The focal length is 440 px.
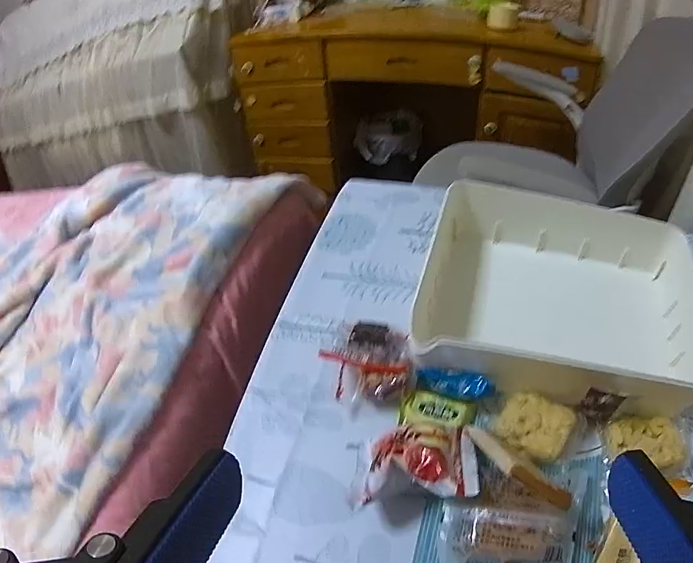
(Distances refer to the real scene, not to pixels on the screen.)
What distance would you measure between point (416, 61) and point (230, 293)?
0.905 meters

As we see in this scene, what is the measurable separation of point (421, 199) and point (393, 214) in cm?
5.5

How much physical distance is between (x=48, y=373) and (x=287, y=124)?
3.728ft

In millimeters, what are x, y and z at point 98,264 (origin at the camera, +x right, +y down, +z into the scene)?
(-519, -49, 809)

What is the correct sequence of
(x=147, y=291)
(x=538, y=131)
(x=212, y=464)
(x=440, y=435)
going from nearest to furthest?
(x=212, y=464), (x=440, y=435), (x=147, y=291), (x=538, y=131)

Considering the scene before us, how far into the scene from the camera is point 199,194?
0.939 m

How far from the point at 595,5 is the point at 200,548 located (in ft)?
5.364

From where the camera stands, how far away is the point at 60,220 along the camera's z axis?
3.005ft

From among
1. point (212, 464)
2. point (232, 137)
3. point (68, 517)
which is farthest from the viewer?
point (232, 137)

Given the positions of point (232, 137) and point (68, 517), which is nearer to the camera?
point (68, 517)

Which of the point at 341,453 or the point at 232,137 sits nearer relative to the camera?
the point at 341,453

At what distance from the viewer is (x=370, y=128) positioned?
5.609 feet

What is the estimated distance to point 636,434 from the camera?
1.096 ft

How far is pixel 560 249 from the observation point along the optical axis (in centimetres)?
53.3

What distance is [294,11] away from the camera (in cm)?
136.6

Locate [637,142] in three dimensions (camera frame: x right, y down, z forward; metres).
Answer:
(0.493, -0.261, 0.619)

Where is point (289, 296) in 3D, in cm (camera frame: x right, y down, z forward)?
(-7.1, 1.8, 54.4)

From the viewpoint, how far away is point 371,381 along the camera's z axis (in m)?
0.415

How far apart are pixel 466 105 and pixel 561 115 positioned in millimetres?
524

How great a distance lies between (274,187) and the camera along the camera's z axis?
874 mm

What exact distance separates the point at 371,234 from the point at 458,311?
177 millimetres

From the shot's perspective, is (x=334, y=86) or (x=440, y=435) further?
(x=334, y=86)

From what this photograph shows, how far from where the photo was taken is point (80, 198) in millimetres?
976
